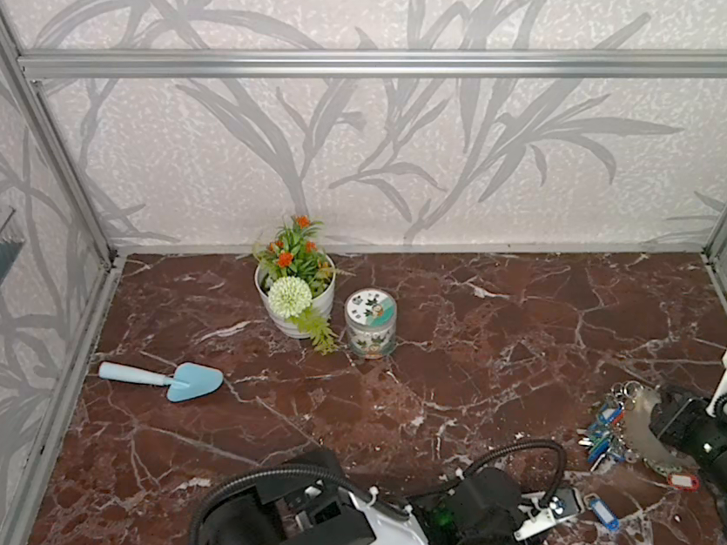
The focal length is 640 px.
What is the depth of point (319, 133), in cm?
109.5
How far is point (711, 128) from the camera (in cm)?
109.3
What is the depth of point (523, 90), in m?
1.040
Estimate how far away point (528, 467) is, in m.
0.954
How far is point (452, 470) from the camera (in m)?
0.953
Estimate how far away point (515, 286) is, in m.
1.184
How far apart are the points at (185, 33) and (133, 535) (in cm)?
73.0
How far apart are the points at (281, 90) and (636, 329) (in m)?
0.728
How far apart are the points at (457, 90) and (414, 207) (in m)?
0.251
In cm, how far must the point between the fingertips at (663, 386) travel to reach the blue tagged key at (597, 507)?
21.1
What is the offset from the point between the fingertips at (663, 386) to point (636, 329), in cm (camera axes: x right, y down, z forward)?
8.5, -6.2, 30.4
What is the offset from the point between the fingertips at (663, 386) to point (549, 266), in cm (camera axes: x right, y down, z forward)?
-4.1, -17.8, 40.5
